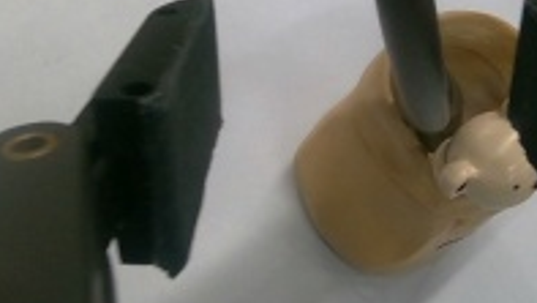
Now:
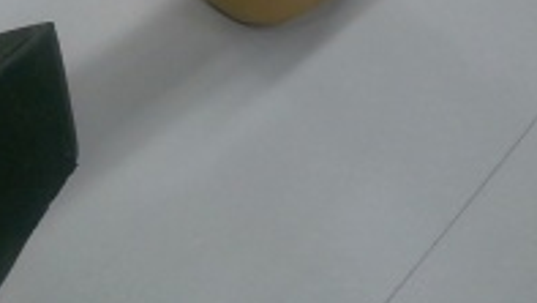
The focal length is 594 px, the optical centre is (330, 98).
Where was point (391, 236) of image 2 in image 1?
out of view
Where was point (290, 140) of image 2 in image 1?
out of view
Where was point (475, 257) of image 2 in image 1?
out of view
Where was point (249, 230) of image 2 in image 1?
out of view
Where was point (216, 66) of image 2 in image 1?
out of view
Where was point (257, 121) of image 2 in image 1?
out of view
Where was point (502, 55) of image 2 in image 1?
out of view
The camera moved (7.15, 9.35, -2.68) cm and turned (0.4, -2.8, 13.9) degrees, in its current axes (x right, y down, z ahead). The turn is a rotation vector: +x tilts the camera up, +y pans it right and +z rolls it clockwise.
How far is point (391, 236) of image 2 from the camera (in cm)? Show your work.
In image 1: out of view, so can't triangulate
Depth by eye ≈ 21.5 cm
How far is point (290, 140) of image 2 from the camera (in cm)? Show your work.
In image 1: out of view, so can't triangulate
Depth by eye ≈ 23.0 cm
